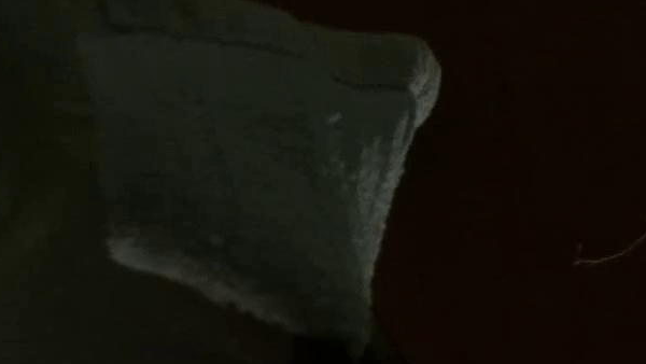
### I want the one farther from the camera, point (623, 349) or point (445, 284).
point (623, 349)

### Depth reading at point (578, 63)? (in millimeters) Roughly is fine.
408

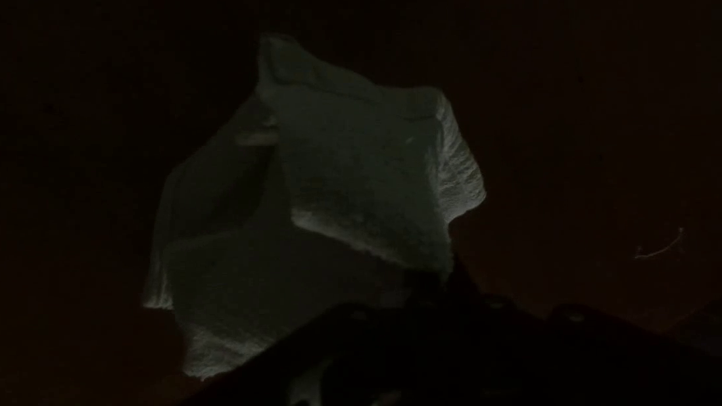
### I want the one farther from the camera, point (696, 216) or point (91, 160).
point (696, 216)

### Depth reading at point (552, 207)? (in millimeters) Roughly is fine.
386

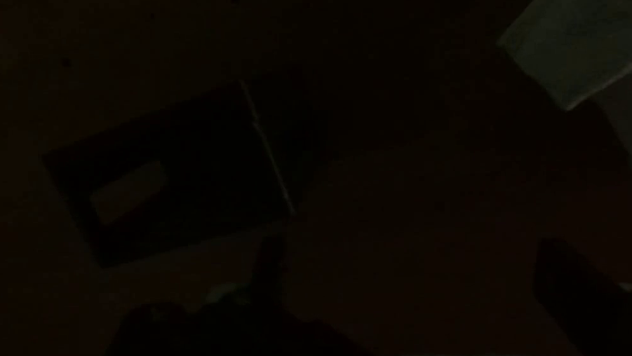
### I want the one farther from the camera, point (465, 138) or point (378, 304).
point (378, 304)

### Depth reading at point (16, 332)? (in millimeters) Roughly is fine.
513

